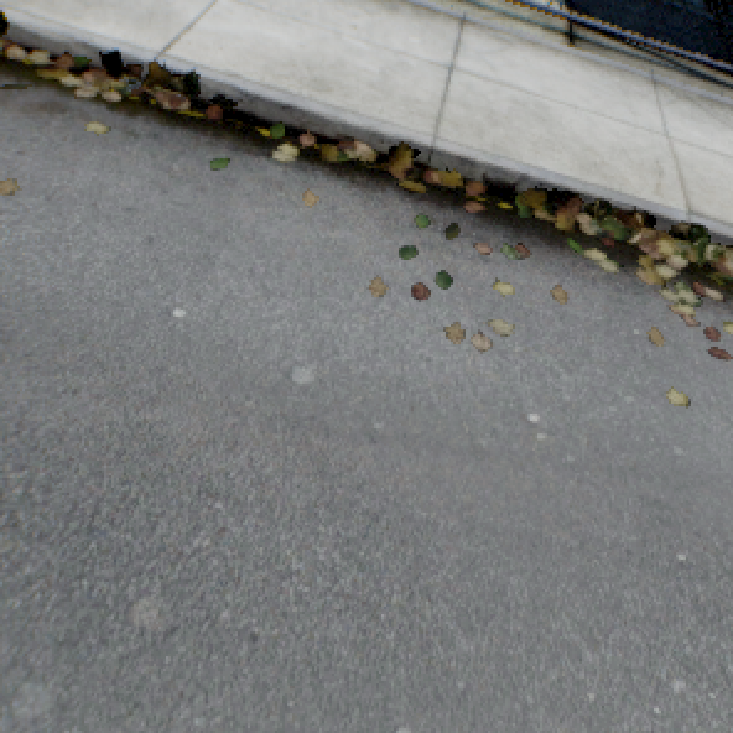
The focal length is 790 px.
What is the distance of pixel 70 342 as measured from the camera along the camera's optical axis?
12.0 ft

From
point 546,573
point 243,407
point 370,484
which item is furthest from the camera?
point 243,407

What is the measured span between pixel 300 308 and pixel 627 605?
86.1 inches

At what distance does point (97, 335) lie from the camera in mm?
3742

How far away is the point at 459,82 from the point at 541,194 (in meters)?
1.46

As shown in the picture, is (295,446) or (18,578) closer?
(18,578)

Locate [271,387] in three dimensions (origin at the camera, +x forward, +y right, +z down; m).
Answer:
(3.69, -0.41, 0.12)

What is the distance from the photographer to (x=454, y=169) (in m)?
5.58

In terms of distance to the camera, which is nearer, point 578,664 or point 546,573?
point 578,664

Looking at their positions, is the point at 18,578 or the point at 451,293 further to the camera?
the point at 451,293

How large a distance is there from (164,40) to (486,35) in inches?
121

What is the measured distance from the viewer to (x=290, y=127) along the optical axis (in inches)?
223

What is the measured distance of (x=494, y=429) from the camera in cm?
375

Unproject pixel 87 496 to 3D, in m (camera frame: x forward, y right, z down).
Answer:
(3.04, -1.02, 0.50)

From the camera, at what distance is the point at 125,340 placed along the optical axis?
12.3 feet

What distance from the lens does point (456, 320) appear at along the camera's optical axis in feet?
14.4

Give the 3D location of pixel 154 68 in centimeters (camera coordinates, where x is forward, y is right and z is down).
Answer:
(559, -132, -188)

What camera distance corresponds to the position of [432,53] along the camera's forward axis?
6.86 meters

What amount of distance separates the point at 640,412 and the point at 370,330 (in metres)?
1.48

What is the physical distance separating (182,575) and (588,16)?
8047 mm

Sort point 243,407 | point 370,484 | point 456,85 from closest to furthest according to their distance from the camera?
point 370,484 → point 243,407 → point 456,85

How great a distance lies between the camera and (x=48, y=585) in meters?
2.72

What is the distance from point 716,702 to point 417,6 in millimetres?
6720
